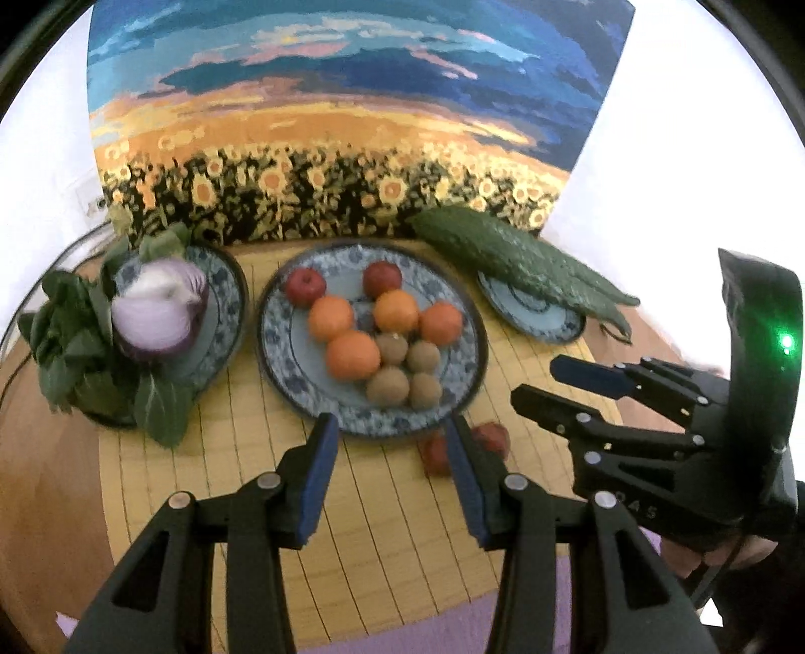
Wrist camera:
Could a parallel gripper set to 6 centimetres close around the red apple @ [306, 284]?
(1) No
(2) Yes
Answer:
(2) Yes
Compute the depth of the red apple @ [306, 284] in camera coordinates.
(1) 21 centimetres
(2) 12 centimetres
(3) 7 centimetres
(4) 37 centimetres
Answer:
(1) 21 centimetres
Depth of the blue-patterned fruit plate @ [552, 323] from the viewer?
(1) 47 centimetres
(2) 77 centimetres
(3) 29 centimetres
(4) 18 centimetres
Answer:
(3) 29 centimetres
